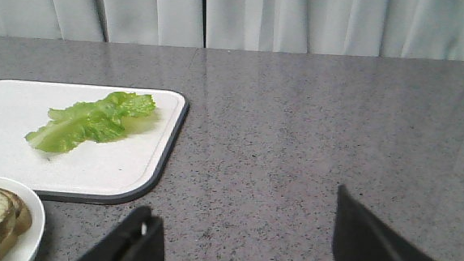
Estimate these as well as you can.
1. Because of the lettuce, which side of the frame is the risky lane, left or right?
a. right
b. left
b. left
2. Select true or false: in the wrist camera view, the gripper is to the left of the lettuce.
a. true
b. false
b. false
